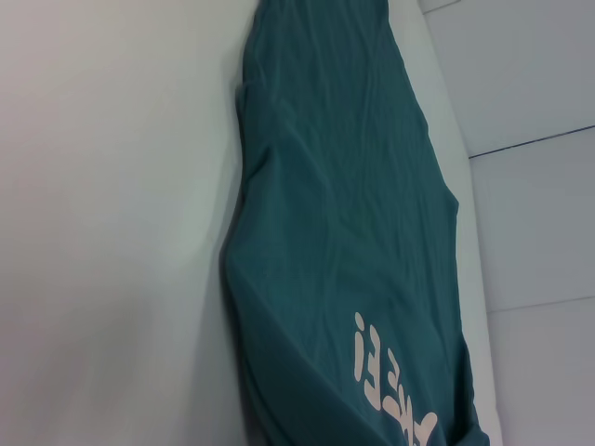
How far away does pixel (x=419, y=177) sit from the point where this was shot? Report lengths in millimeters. 695 mm.
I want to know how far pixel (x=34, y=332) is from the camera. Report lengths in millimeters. 155 mm.
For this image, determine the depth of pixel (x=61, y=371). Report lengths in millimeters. 161 mm.
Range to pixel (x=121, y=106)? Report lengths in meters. 0.206 m.
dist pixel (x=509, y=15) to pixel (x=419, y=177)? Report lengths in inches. 19.5 in.
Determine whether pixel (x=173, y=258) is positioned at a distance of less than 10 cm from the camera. No.
